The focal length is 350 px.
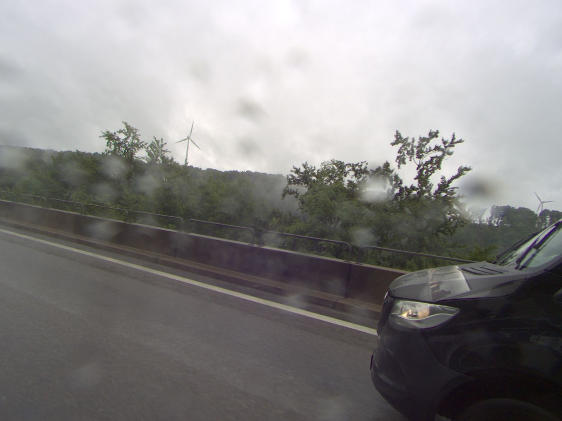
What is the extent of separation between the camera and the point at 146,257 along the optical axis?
9290mm

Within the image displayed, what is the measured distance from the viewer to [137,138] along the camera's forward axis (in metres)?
25.5

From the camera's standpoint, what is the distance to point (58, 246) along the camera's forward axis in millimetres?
9802

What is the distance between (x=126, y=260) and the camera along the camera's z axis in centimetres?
888

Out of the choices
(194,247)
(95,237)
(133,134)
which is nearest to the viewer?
(194,247)

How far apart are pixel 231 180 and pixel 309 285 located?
1240 centimetres

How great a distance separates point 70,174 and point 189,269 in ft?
65.7

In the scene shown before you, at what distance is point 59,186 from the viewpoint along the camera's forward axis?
950 inches

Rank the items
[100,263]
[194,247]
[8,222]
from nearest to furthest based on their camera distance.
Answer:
[100,263] → [194,247] → [8,222]

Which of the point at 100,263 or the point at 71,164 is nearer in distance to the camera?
the point at 100,263

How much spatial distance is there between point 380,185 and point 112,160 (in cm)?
1840

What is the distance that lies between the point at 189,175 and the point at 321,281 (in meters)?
21.6

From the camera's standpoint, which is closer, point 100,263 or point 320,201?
point 100,263

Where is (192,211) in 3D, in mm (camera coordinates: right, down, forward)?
(-4890, 33, 18957)

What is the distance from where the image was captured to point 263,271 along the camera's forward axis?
8264mm

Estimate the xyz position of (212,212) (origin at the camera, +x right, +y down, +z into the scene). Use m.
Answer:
(-3.54, 0.10, 17.80)

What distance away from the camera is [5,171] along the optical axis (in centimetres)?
3456

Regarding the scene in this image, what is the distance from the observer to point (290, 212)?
55.3ft

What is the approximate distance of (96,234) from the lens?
11438 mm

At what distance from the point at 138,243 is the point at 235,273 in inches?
150

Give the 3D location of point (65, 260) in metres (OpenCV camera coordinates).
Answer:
(-4.98, 1.11, 7.74)

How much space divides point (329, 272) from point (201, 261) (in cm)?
362
